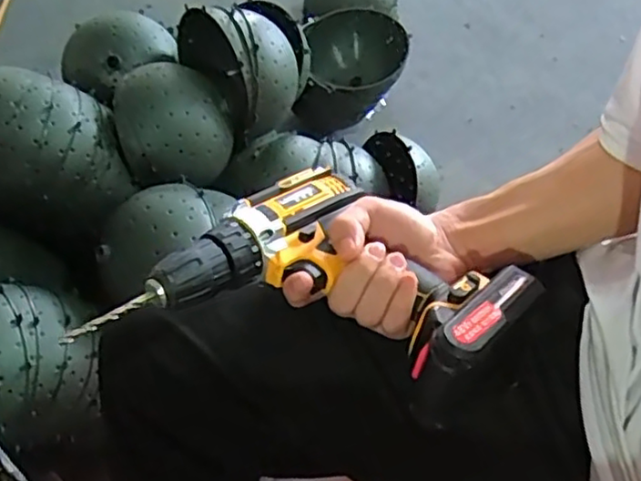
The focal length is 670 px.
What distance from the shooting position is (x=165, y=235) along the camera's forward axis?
87.0 cm

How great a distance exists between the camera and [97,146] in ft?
3.19

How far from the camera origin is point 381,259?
45.5 centimetres

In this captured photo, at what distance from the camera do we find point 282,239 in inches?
18.12

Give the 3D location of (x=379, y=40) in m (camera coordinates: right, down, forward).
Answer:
(0.124, -0.421, 1.403)

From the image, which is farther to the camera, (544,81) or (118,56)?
(544,81)

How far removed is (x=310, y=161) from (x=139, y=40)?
1.193 ft

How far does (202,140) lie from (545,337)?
68.4cm

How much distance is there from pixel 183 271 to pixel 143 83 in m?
0.66

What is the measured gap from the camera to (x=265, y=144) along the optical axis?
3.783 ft

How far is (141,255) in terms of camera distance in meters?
0.85

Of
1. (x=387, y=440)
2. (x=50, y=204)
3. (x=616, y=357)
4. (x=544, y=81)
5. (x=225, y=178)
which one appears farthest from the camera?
(x=544, y=81)

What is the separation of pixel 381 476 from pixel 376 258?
0.16 m

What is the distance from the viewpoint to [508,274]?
440mm

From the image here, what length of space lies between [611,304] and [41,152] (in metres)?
0.77

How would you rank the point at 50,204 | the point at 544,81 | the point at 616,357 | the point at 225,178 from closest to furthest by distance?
1. the point at 616,357
2. the point at 50,204
3. the point at 225,178
4. the point at 544,81

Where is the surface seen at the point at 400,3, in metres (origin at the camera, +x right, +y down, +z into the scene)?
(0.191, -0.567, 1.592)

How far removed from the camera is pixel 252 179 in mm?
1092

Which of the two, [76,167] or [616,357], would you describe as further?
[76,167]

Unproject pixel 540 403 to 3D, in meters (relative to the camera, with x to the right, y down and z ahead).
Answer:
(0.149, 0.110, 0.452)

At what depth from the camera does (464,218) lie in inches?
20.07

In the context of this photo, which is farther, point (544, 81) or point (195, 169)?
point (544, 81)

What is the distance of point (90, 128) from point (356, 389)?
2.197 ft
